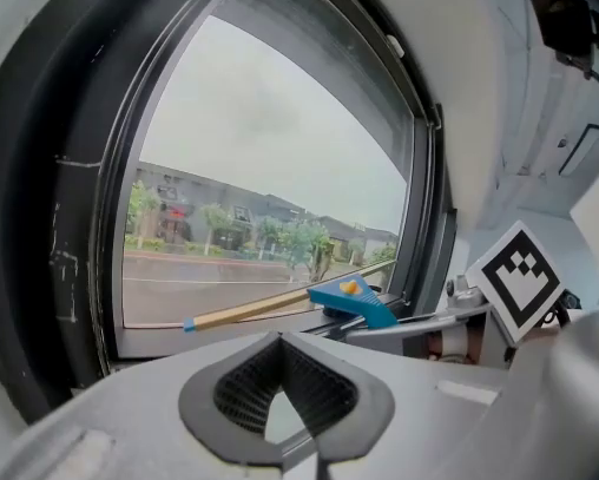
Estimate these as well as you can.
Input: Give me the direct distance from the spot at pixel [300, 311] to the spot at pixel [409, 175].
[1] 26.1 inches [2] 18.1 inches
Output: 1
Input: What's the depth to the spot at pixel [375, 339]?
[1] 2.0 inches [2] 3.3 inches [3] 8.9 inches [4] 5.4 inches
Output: 4
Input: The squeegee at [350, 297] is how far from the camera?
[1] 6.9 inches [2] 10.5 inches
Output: 1
